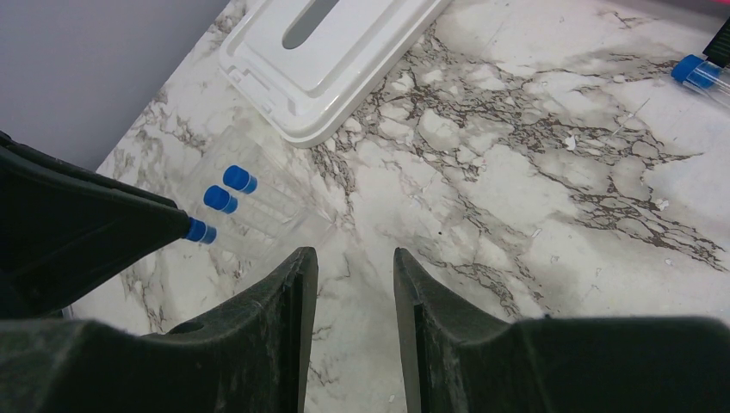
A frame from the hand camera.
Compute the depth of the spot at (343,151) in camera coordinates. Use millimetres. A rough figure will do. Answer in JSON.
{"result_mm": 294}
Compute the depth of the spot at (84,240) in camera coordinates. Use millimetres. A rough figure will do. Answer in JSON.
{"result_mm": 168}
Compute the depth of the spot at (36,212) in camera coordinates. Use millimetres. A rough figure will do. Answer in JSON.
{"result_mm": 152}
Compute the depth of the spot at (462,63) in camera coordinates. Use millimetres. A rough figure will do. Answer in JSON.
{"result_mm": 271}
